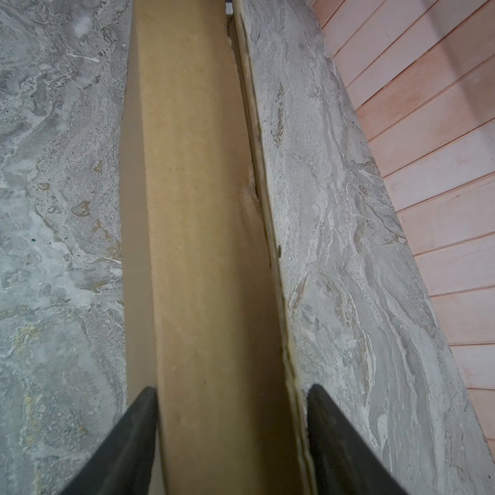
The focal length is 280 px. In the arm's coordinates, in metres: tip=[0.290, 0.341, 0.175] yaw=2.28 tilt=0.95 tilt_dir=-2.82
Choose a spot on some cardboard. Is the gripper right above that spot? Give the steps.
Cardboard: at (202, 293)
Where the gripper would land: (134, 378)
Offset right in the picture ≈ -0.014 m (measured parallel to the ground, though from here the point appears right of the landing spot)
Offset up in the picture ≈ 0.031 m
Picture right, in the arm's axes = (cos(yaw), sin(yaw)) = (cos(2.28), sin(2.28)) = (-0.651, 0.759)
Picture up, in the arm's axes = (-sin(yaw), cos(yaw)) = (-0.759, -0.651)
Move = offset right × picture right + offset up × picture up = -0.014 × (-0.651, 0.759) + 0.031 × (-0.759, -0.651) = (-0.014, -0.031) m
Target = tip + move = (0.290, 0.341) + (-0.014, -0.031) = (0.276, 0.310) m
Distance to move = √((-0.014)² + (-0.031)²) = 0.034 m
Lined up (within 0.02 m)? 0.034 ≥ 0.02, so no
